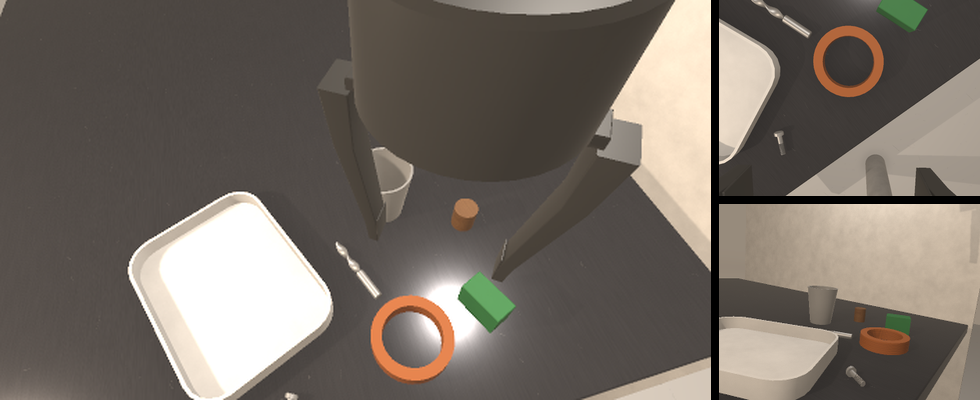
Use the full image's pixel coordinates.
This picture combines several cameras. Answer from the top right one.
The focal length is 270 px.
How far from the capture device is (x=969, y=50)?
0.41m

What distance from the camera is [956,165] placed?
120.5cm

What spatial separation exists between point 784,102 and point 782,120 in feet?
0.10

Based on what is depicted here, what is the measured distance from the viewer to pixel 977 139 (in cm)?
118.0

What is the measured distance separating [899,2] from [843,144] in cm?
23.6

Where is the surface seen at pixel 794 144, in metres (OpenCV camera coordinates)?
(-0.091, 0.077, 0.451)

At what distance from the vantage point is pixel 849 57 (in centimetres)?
42.2

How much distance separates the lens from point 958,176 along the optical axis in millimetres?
1214

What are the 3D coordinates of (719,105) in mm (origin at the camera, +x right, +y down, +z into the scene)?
(-206, 12, 441)

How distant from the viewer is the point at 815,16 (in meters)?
0.41

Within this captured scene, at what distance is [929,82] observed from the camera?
1.391ft

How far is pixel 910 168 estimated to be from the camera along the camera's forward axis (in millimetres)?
1215

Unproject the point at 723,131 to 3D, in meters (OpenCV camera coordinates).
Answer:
(-0.204, 0.054, 0.448)

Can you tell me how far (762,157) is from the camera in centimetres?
45.7

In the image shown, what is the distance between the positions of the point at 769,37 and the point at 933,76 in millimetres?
261
